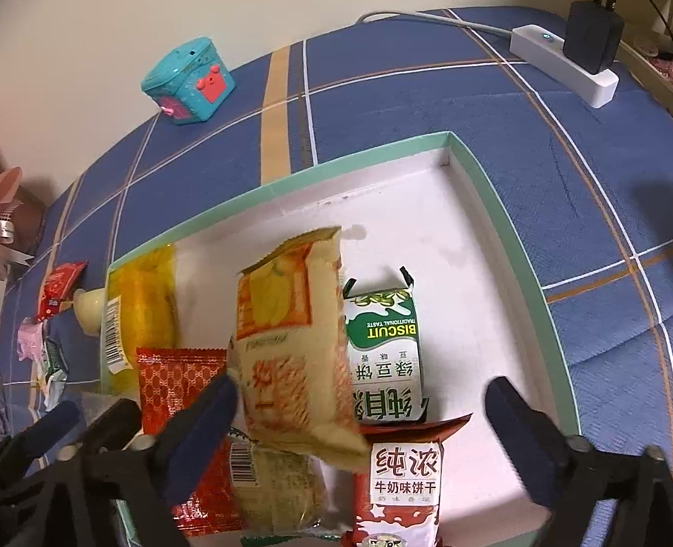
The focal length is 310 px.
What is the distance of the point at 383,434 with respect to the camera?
0.410 ft

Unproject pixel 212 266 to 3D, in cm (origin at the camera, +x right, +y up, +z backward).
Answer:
(-9.2, 0.6, -21.7)

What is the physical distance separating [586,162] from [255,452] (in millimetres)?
290

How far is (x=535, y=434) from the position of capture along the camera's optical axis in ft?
0.209

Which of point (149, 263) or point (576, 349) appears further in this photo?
point (149, 263)

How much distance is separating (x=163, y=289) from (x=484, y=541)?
0.862ft

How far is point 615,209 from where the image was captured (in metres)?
0.147

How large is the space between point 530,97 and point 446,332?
0.219m

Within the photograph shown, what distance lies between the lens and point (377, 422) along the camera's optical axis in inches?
5.01

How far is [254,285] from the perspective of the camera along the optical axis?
0.132 m

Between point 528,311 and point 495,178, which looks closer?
point 528,311

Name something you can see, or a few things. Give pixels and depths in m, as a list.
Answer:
- tilted orange packet [296,346]: 0.111 m
- green-rimmed box [514,235]: 0.136 m

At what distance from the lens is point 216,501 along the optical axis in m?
0.130

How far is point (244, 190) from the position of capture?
0.776ft

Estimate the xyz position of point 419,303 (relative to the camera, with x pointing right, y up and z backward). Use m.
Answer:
(0.045, -0.016, -0.166)

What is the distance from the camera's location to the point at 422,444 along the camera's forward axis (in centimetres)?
11.6

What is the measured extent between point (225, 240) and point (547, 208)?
0.737ft

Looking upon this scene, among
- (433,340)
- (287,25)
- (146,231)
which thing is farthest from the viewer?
(287,25)
